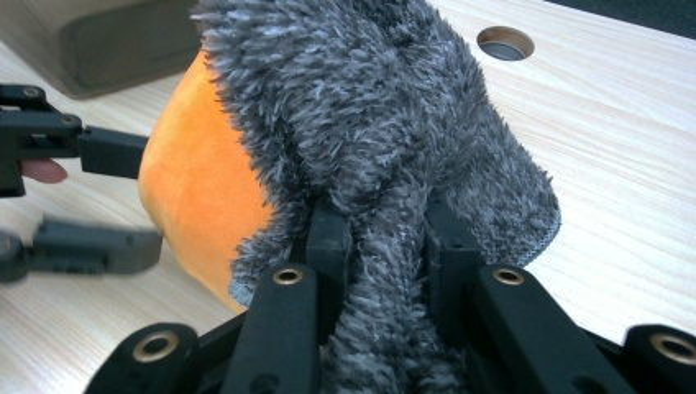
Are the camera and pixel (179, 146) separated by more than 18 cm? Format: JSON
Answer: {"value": false}
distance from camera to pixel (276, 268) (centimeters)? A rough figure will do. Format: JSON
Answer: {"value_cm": 7}
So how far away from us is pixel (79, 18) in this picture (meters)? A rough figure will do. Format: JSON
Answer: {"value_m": 0.24}
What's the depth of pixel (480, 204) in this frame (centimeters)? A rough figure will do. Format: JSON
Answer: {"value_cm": 12}
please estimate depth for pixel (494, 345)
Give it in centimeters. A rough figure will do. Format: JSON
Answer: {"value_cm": 6}
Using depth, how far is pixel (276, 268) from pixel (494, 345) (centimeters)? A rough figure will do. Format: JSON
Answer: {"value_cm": 4}
